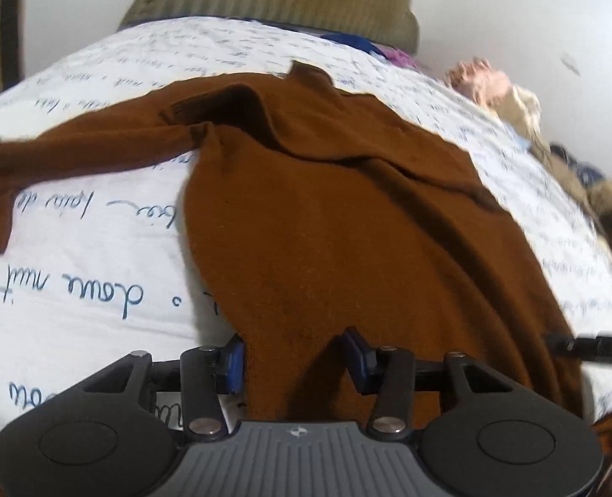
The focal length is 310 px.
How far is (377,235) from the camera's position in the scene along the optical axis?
225 millimetres

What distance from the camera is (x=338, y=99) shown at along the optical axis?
0.40 metres

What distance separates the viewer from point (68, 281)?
13.1cm

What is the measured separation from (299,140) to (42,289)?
24.4cm

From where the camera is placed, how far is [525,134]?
2.862ft

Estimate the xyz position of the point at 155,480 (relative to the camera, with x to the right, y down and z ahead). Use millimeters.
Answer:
(-26, 41, 39)

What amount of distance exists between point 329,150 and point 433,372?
0.24m

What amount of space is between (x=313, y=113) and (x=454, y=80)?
1.23 m

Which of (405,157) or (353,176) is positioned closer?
(353,176)

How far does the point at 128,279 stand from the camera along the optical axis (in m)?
0.15

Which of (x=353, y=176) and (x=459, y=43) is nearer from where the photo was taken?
(x=353, y=176)

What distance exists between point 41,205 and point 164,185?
94 mm

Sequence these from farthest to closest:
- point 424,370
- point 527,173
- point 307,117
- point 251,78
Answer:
1. point 527,173
2. point 251,78
3. point 307,117
4. point 424,370

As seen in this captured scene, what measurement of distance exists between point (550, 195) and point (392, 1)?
5.892ft

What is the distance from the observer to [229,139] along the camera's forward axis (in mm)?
245

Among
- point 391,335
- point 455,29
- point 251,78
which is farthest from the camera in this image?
point 455,29

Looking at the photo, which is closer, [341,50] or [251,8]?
[341,50]

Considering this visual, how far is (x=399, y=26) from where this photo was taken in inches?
67.90

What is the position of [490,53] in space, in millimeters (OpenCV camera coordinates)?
(1362, -1446, 1670)

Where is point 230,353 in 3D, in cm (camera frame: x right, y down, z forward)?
(-2.6, 3.6, 10.2)

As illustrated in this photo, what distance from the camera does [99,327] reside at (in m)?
0.12

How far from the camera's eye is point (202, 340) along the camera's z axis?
0.14 metres

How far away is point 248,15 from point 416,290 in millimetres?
1409
